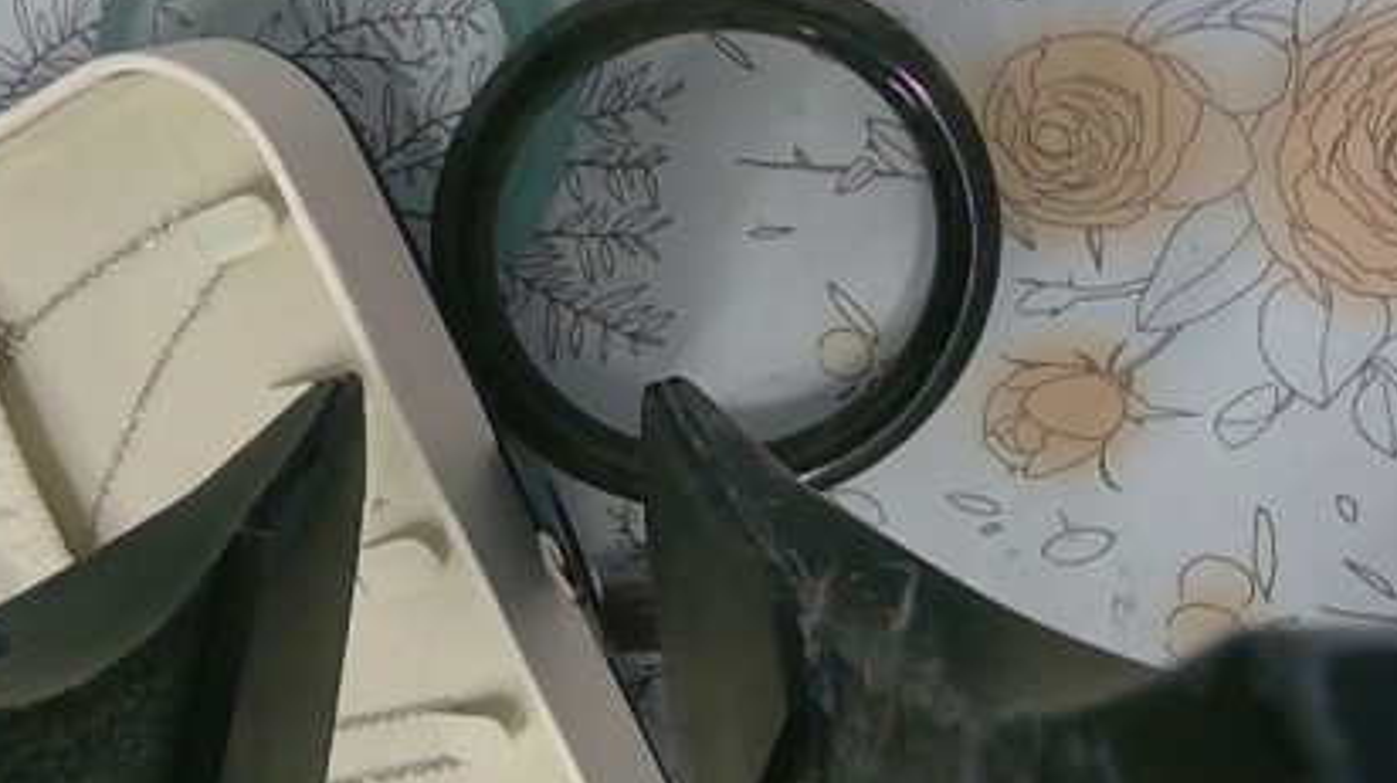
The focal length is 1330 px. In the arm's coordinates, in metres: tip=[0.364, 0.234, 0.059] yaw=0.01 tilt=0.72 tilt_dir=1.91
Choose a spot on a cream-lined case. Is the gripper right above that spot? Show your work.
Cream-lined case: at (18, 350)
Going straight down, the gripper lands at: (604, 298)
Gap right in the picture: about -0.088 m
Gap up in the picture: about -0.009 m
Picture right, in the arm's axes = (cos(yaw), sin(yaw)) = (cos(0.01), sin(0.01)) = (1.000, 0.010)
Picture up, in the arm's axes = (-sin(yaw), cos(yaw)) = (-0.010, 1.000)
Move = gap right * picture right + gap up * picture up = -0.088 * (1.000, 0.010) + (-0.009) * (-0.010, 1.000) = (-0.088, -0.010) m
Goal = tip + move = (0.364, 0.234) + (-0.088, -0.010) = (0.276, 0.224) m
Length of the move = sqrt((-0.088)^2 + (-0.010)^2) = 0.089 m
Lined up (within 0.02 m)? 0.089 >= 0.02, so no
